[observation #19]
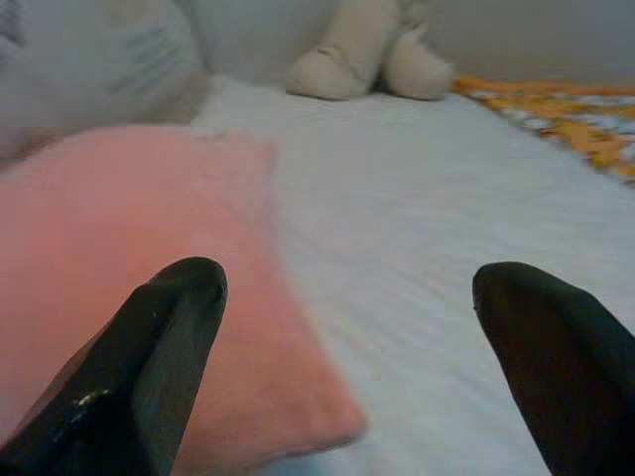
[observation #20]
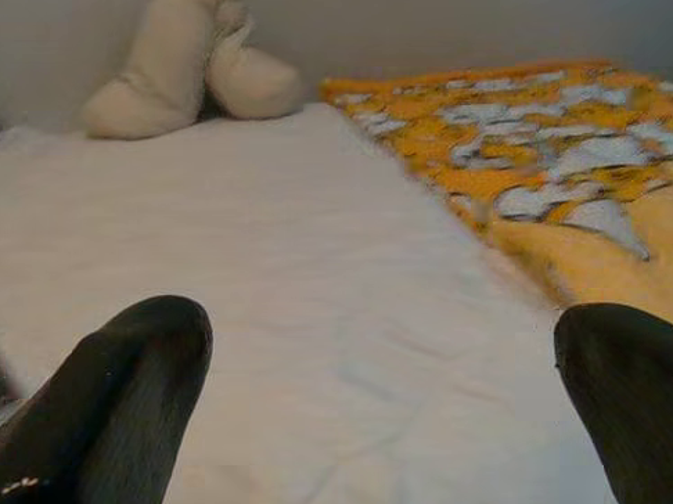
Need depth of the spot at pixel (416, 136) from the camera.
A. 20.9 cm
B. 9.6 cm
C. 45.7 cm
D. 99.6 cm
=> D
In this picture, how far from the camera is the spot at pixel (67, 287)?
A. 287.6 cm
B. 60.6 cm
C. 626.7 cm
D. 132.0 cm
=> B
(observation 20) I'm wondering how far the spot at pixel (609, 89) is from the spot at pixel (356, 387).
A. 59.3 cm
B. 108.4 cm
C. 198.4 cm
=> B
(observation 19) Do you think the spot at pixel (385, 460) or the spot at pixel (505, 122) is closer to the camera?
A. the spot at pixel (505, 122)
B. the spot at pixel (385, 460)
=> B
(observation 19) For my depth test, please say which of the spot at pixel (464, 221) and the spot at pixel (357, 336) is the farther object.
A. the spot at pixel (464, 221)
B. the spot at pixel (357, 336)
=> A
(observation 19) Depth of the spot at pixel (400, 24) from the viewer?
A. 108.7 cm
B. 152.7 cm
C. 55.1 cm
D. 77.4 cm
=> A
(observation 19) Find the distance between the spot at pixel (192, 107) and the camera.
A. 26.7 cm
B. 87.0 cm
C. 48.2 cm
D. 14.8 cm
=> B
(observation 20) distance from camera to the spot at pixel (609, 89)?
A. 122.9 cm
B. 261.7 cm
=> A
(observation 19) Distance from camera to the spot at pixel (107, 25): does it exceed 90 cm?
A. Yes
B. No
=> B
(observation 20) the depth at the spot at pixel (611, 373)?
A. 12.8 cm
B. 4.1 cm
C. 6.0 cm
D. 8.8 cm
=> D
